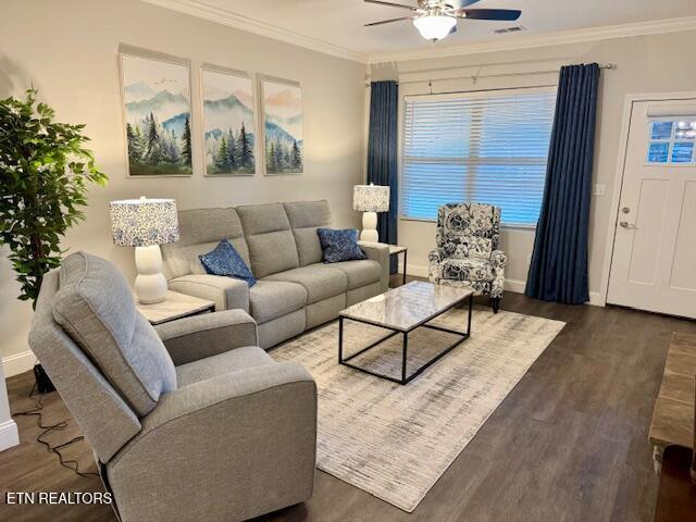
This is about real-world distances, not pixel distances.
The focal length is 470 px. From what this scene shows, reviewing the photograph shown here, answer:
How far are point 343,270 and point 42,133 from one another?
7.98ft

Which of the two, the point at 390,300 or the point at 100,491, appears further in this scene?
the point at 390,300

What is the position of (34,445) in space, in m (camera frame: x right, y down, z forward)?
(-1.60, 0.94, 2.37)

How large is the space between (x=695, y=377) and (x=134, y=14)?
3989 millimetres

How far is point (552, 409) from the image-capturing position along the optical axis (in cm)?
280

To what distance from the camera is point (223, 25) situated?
13.2ft

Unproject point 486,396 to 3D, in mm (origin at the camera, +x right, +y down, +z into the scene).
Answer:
(870, 849, 2928)

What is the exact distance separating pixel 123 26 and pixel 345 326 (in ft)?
9.32

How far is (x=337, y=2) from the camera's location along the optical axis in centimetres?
366

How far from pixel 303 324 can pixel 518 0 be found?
3.03 meters

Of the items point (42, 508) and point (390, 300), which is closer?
point (42, 508)

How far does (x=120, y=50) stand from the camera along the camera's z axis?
10.9ft

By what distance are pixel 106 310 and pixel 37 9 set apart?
2.47 m

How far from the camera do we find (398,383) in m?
3.06

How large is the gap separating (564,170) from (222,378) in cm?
416

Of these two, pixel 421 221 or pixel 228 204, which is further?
pixel 421 221

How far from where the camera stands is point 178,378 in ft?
6.81

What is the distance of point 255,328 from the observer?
2.51m

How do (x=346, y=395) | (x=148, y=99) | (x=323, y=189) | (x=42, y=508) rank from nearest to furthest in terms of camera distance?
(x=42, y=508)
(x=346, y=395)
(x=148, y=99)
(x=323, y=189)

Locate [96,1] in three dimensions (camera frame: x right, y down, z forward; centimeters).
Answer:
(-170, -175, 315)

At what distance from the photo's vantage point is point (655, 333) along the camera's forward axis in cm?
407

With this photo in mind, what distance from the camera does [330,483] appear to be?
2125 mm

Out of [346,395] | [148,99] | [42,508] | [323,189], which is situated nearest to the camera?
[42,508]
